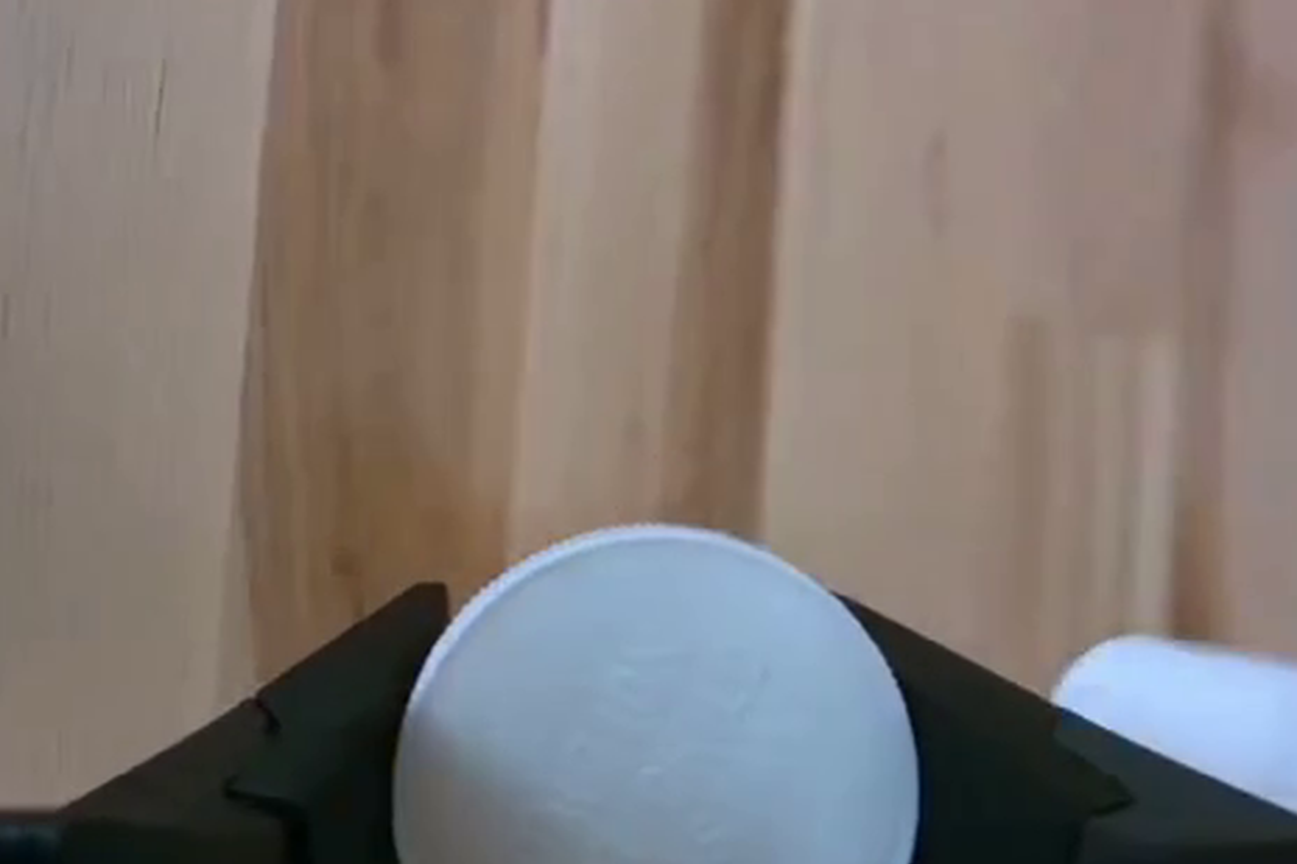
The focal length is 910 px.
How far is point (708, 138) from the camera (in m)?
0.158
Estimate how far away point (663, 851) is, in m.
0.078
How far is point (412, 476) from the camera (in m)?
0.147
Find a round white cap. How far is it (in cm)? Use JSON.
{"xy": [655, 789], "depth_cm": 7.8}
